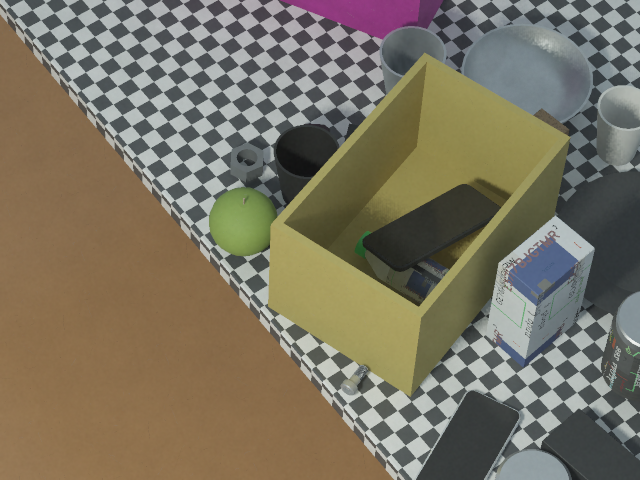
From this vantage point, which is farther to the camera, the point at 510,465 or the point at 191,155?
the point at 191,155

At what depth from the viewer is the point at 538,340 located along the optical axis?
2696 mm

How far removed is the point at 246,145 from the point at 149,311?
70.5 centimetres

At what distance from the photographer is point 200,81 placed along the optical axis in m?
2.932

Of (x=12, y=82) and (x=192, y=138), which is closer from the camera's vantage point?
(x=192, y=138)

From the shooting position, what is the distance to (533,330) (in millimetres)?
2658

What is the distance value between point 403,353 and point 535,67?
0.501 m

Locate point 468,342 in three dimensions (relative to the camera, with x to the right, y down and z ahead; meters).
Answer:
(0.171, 0.118, 2.738)

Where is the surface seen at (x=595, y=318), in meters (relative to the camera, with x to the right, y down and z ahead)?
(0.319, 0.091, 2.762)

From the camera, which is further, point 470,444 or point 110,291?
point 110,291

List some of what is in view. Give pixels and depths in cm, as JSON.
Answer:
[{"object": "cup", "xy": [618, 124], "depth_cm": 289.1}]

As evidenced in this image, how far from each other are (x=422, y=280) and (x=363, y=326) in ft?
0.374

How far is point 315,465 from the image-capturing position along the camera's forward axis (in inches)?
132.86

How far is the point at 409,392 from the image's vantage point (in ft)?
8.823

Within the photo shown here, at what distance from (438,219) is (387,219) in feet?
0.288

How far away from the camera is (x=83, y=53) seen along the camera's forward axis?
294.9 cm

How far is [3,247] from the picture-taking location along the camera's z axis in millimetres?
3559

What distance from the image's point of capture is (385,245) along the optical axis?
8.961 feet
